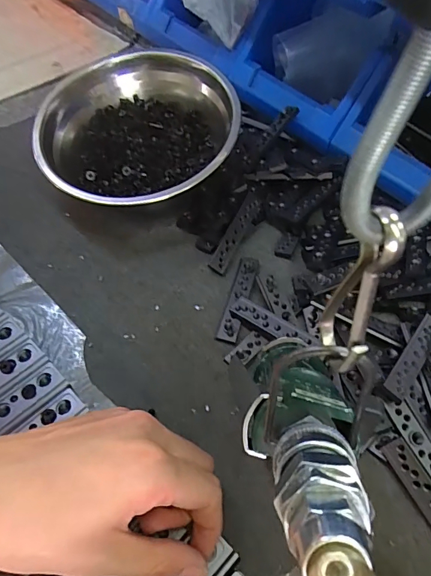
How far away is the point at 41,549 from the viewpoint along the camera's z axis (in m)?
0.187

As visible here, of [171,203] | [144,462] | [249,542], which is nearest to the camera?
[144,462]

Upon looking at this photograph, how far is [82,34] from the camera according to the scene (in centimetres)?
60.8

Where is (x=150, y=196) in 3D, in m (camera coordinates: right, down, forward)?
(-0.055, -0.077, 0.354)

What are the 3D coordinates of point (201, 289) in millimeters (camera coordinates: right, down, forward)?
(-12, 2, 370)

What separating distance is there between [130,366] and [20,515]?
0.151 metres

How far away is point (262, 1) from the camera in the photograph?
46.2 cm

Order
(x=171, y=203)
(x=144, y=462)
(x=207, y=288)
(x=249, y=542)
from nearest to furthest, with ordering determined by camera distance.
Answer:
(x=144, y=462) < (x=249, y=542) < (x=207, y=288) < (x=171, y=203)

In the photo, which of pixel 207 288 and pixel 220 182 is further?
pixel 220 182

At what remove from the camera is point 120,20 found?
1.886 feet

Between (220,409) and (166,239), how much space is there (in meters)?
0.176

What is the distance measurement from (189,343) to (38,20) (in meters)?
0.582

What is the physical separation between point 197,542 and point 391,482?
0.141 meters

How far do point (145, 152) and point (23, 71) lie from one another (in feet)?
0.831

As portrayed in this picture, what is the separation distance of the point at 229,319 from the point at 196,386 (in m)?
0.063

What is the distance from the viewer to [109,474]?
7.68 inches

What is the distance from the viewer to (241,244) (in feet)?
1.296

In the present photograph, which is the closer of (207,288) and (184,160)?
(207,288)

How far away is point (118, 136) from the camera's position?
1.478 feet

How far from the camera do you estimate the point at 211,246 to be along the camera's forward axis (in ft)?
1.288

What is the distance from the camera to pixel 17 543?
0.603 feet

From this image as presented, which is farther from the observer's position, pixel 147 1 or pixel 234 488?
pixel 147 1

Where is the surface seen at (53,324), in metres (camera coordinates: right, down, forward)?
(-0.136, 0.031, 0.352)
